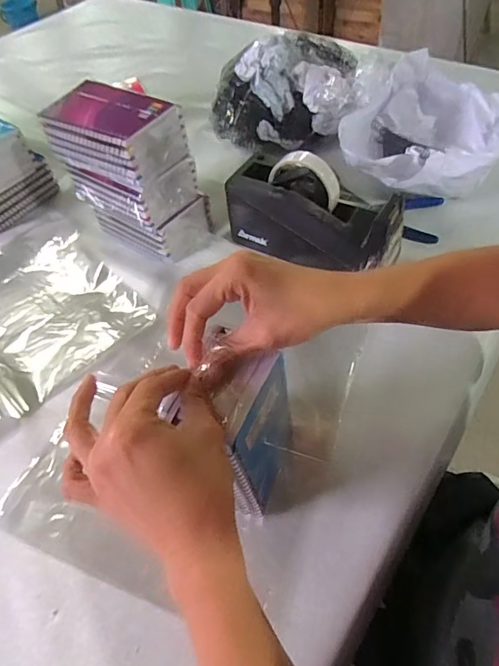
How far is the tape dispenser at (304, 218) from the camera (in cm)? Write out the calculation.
Opposite edges: (225, 184), (401, 238)
Actual size: about 21.3 cm
Size in the image = sqrt((401 - 225)^2 + (238 - 184)^2) = 184 px
Focal length: about 450 px
Depth = focal length * actual size / size in the image = 450 * 21.3 / 184 = 52.1 cm
